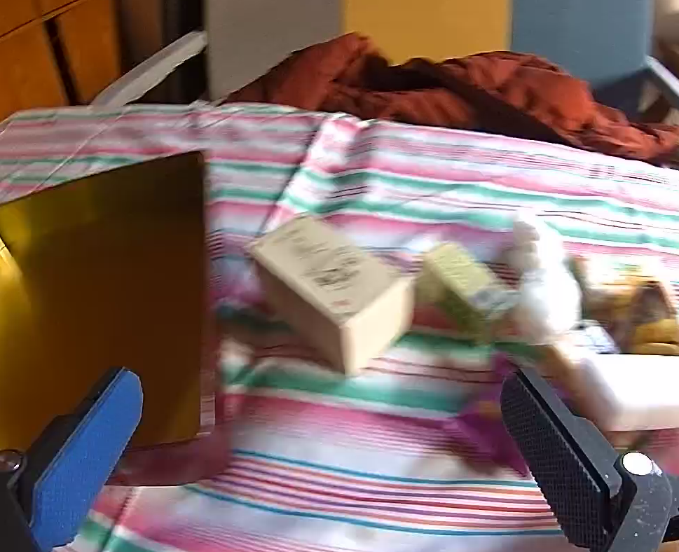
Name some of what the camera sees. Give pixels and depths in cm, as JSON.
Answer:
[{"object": "rust-red blanket", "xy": [463, 90], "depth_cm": 55.0}, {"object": "beige carton", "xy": [333, 296], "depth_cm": 24.2}, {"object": "white crumpled wrapper", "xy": [544, 286], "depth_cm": 25.0}, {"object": "small green box", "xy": [460, 289], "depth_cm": 27.3}, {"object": "white block", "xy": [656, 391], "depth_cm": 17.7}, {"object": "striped cloth", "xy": [358, 524], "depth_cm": 19.7}]

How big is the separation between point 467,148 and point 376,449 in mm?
346

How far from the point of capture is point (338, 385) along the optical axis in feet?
0.850

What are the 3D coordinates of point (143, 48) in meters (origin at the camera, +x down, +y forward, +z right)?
(-0.801, 1.262, -0.696)

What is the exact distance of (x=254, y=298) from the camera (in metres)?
0.316

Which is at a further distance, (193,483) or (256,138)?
(256,138)

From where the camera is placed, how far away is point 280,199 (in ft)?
1.270

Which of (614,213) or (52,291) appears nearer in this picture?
(52,291)

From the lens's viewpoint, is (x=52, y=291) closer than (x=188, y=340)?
No

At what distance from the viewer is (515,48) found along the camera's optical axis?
2.691ft

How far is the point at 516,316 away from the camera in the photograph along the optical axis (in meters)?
0.251

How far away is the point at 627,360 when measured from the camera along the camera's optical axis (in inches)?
8.18

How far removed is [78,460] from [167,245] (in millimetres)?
305

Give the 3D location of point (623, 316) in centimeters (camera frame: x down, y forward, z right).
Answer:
(3.2, 25.8, 20.2)

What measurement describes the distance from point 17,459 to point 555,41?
1.072 m

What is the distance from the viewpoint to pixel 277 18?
2.988ft

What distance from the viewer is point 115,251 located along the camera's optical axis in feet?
1.171

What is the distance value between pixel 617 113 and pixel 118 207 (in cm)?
76.7
